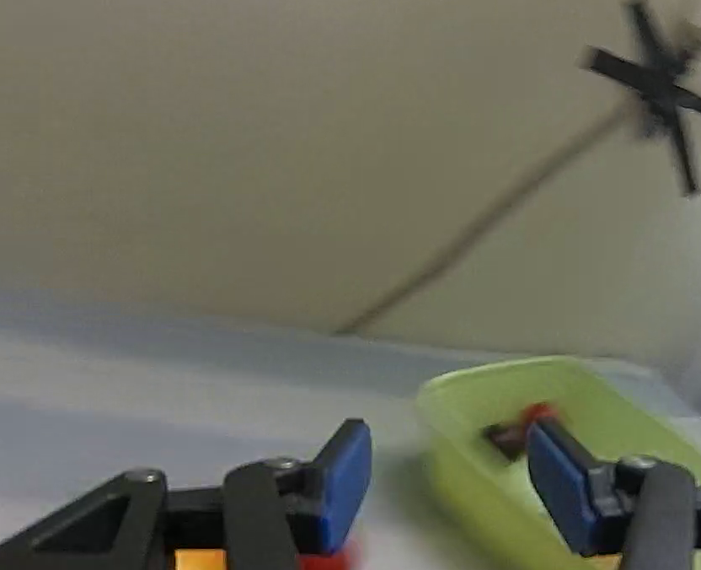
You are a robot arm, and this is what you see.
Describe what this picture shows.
A black gripper with blue pads on its fingers is held over a pale surface beside a light green container with dark and red items inside, in front of a beige wall.
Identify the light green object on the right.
It is an open plastic container, like a basket or bin.
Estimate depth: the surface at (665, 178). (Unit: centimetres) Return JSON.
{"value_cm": 47.1}
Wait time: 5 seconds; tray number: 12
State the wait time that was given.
The wait time is 5 seconds.
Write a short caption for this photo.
Gripper beside a green container
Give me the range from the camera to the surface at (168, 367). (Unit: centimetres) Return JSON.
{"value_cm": 35.1}
